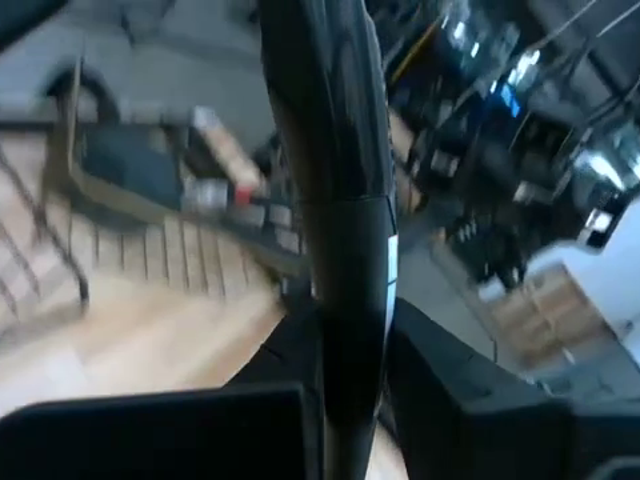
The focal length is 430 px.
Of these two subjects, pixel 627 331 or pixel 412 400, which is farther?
pixel 627 331

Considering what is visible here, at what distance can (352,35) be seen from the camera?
7.3 cm

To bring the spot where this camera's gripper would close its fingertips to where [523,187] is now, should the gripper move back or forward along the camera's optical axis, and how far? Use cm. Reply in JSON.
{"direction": "forward", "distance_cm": 28.1}

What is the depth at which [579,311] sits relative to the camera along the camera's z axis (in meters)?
4.449

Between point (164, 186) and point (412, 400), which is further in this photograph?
point (164, 186)

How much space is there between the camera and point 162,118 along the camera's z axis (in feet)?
2.182

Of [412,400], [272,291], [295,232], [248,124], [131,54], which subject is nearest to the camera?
[412,400]

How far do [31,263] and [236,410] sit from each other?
0.451m

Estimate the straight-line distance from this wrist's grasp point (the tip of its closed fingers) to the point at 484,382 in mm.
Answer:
48

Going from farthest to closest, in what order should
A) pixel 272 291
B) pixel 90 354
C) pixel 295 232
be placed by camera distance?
pixel 272 291, pixel 295 232, pixel 90 354

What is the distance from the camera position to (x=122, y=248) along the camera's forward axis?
49.5 cm

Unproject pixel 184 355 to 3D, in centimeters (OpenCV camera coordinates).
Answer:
(-14.9, 12.7, 47.6)

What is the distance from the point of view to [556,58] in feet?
13.429

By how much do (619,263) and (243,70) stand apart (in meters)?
4.039

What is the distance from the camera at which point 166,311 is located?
491mm

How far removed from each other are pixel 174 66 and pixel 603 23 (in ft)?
12.671

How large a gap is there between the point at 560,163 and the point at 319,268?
39.0 centimetres

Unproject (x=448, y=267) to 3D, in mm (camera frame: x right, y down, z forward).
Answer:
(1390, 295, 4637)

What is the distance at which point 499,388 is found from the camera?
6.2 centimetres

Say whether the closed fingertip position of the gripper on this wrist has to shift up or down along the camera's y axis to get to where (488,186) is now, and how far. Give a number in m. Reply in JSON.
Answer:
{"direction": "up", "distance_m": 0.070}

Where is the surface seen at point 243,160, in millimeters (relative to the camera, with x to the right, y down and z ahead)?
(-144, -149, 816)

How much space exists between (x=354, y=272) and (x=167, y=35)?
3375mm

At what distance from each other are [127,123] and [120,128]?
36 millimetres

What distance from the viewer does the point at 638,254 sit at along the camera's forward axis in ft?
13.526

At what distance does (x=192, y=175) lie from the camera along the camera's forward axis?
0.657 m

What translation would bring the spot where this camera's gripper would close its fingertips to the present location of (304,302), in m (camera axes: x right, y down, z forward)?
(-0.035, 0.076, 0.563)

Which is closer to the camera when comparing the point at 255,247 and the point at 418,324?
the point at 418,324
